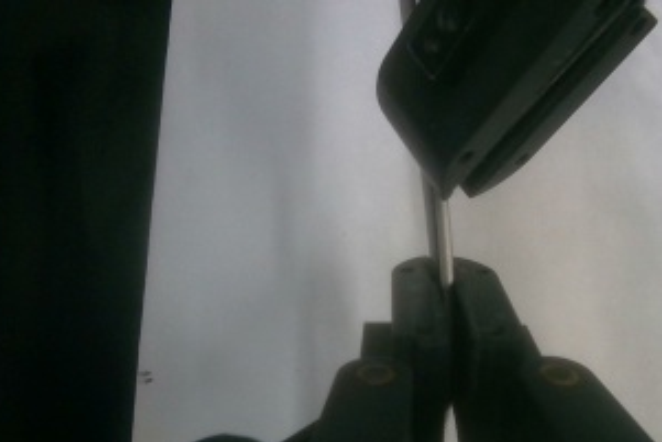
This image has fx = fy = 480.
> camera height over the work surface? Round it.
5 in
